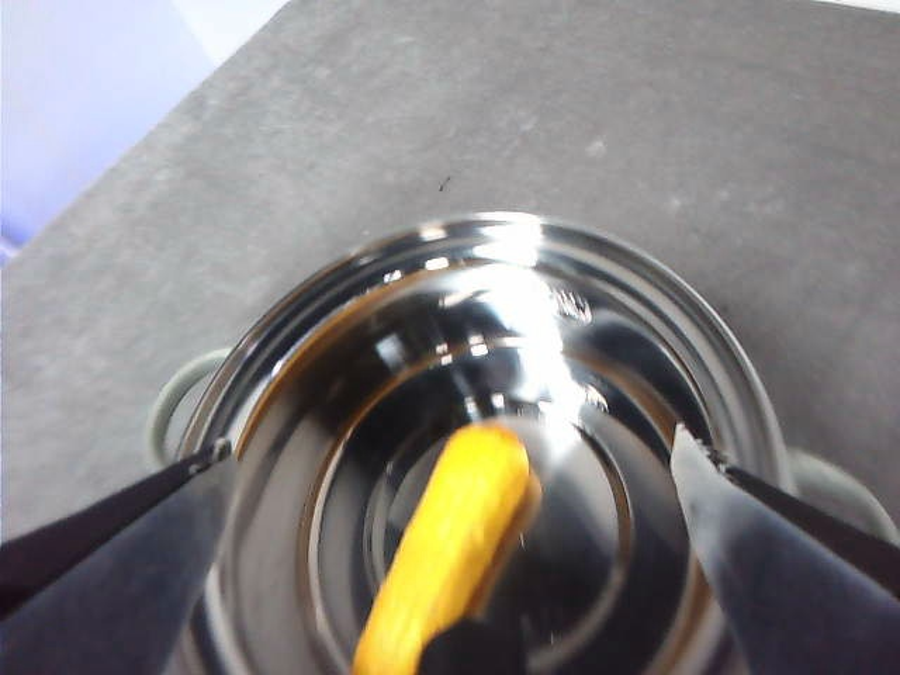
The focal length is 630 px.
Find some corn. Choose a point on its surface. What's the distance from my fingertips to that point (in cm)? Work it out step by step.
Where the fingertips would meet: at (460, 457), depth ~ 13.4 cm
Corn: at (452, 543), depth ~ 27.5 cm
Ahead = object depth - fingertip depth = 27.5 - 13.4 = 14.1 cm
Right of the fingertips ~ -0.4 cm
Down from the fingertips ~ 6.5 cm
Straight-line distance = sqrt(ahead**2 + right**2 + down**2) = sqrt(14.1**2 + (-0.4)**2 + 6.5**2) = 15.5 cm
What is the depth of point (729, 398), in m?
0.230
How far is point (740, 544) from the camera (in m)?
0.108
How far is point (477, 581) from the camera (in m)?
0.282
